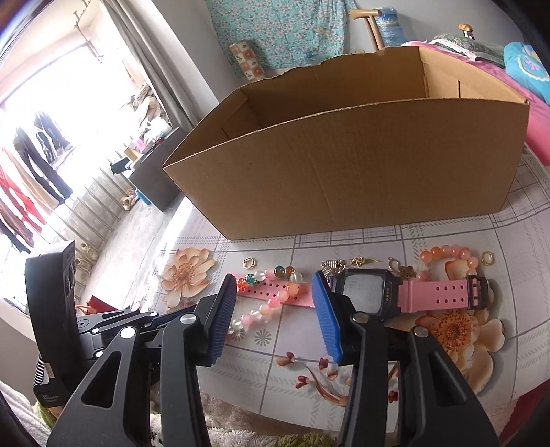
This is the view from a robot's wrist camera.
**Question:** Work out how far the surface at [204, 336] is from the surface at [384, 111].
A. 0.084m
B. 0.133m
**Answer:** B

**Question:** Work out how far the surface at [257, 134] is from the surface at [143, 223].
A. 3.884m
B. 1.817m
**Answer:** B

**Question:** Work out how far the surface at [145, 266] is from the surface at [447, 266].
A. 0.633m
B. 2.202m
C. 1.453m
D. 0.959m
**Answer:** C

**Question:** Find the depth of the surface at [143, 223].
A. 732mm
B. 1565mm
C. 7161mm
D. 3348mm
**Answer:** B

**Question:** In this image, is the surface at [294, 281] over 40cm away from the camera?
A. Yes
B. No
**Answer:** B

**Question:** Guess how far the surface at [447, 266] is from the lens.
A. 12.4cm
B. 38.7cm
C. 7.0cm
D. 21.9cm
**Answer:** A

